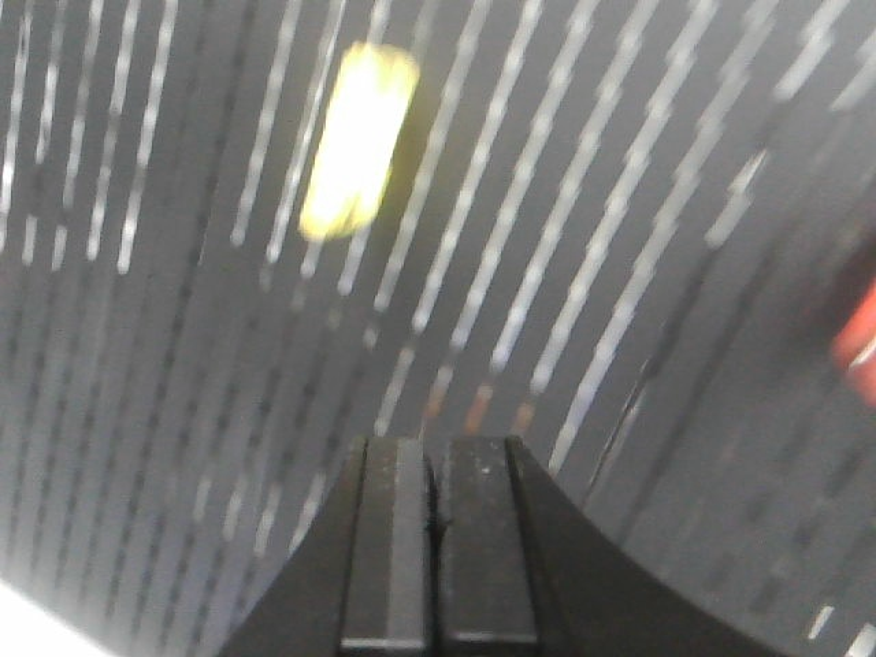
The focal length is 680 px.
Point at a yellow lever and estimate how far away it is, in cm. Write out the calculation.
Pixel: (360, 138)
Opposite edges: (322, 135), (392, 156)
Span in pixels = sqrt((392 - 322)^2 + (156 - 135)^2) = 73 px
Actual span: about 2.3 cm
Depth = focal length * actual span / span in pixels = 680 * 2.3 / 73 = 21.4 cm
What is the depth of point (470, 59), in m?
0.227
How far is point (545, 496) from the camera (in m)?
0.091
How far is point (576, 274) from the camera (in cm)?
22.9
